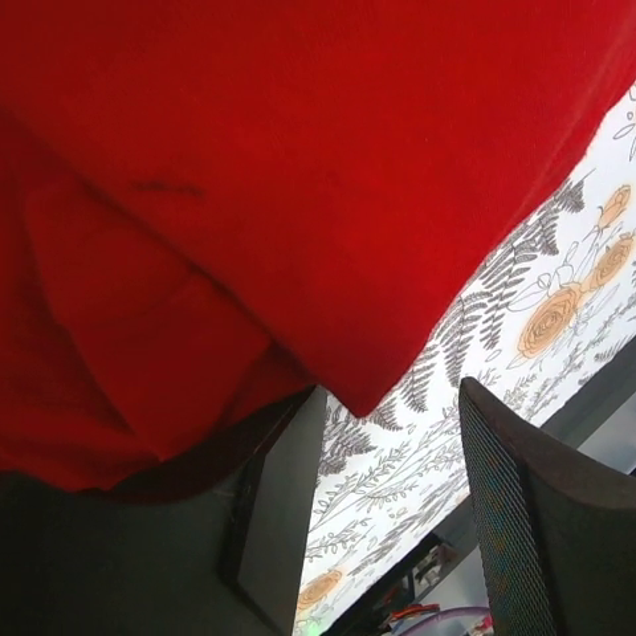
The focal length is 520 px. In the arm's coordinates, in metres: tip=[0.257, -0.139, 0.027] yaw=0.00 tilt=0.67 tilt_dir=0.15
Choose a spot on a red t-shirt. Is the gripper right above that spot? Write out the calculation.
Red t-shirt: at (245, 198)
Spot straight below the gripper: (356, 353)
Gap right in the image ≈ -0.030 m
Gap up in the image ≈ 0.073 m
Image right, in the arm's axes = (cos(yaw), sin(yaw)) = (cos(0.00), sin(0.00)) = (1.000, 0.000)
Image up, in the arm's axes = (-sin(yaw), cos(yaw)) = (0.000, 1.000)
Move = gap right × image right + gap up × image up = -0.030 × (1.000, 0.000) + 0.073 × (0.000, 1.000) = (-0.030, 0.073) m
Target = tip + move = (0.257, -0.139) + (-0.030, 0.073) = (0.227, -0.066) m
Distance to move = √((-0.030)² + 0.073²) = 0.079 m
Lined up (within 0.02 m)? 0.079 ≥ 0.02, so no
